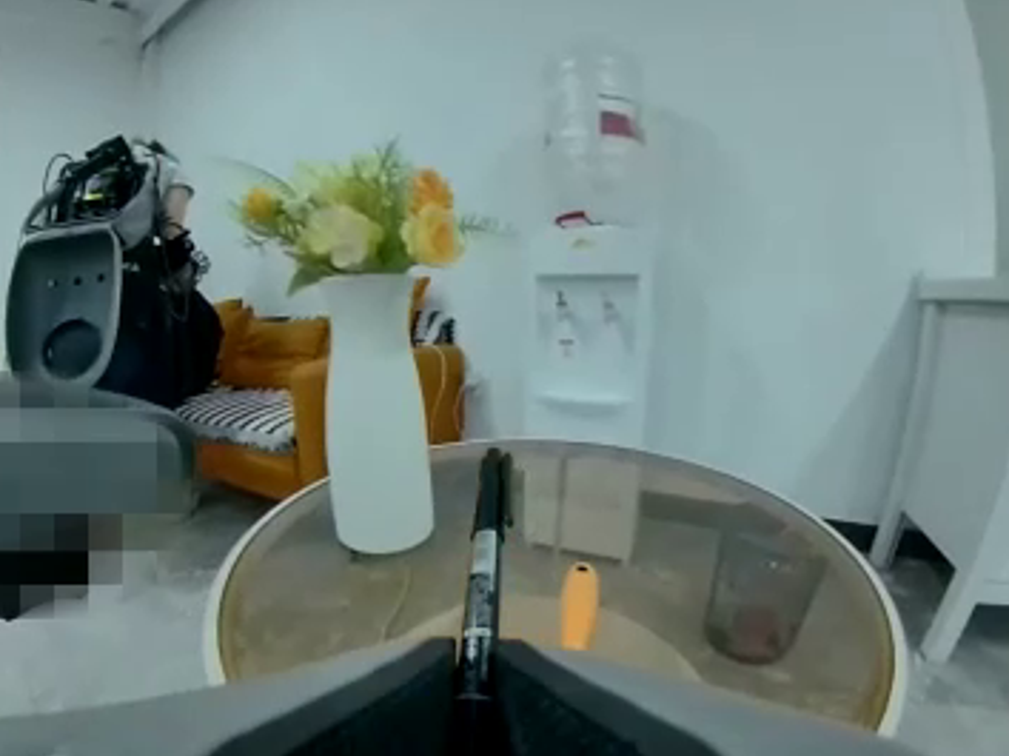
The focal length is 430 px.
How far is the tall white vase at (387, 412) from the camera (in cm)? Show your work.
Real size ≈ 8.3 cm
Edge pixels: (325, 418), (422, 410)
Apparent size = sqrt((422 - 325)^2 + (418 - 410)^2) = 97 px
Distance from the camera = focal length * real size / apparent size = 430 * 8.3 / 97 = 36.8 cm
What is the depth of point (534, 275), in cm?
101.8
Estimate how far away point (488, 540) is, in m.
0.138
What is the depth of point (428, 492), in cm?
40.0
